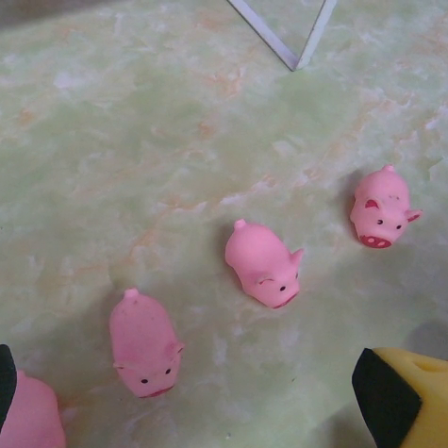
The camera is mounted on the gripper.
Operator: Reading the image from right to left, which do you come to first, the toy or the corner pig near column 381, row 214?
Robot: the corner pig
Operator: If the toy is dragged toward the corner pig, which side of the toy trails, right or left?
Robot: left
